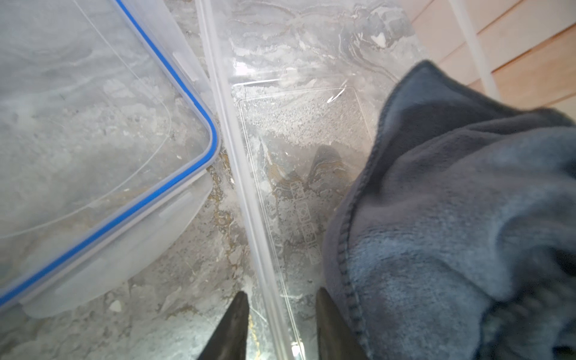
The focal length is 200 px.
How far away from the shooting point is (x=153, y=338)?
0.112 m

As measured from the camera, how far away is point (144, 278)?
0.378ft

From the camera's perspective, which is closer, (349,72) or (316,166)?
(316,166)

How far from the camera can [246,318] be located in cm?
8.3

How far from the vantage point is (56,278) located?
103mm

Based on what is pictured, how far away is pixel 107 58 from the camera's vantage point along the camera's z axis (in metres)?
0.128

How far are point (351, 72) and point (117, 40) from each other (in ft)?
0.621

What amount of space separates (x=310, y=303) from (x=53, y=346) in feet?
0.462

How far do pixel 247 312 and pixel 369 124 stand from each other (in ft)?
0.593

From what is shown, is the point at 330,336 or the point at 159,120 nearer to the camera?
the point at 330,336

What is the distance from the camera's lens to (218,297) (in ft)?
0.414

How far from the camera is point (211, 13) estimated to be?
0.158 meters

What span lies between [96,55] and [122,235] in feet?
0.350

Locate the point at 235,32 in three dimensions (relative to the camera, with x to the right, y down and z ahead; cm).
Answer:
(-3.8, -11.4, 16.2)

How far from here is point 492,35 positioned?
25.2 cm

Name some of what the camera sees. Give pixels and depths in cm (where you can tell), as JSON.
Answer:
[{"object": "blue-rimmed lid", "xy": [93, 125], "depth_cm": 12.0}, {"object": "grey cloth", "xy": [452, 202]}]

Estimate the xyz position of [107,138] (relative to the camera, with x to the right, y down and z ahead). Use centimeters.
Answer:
(-10.5, -2.6, 12.1)
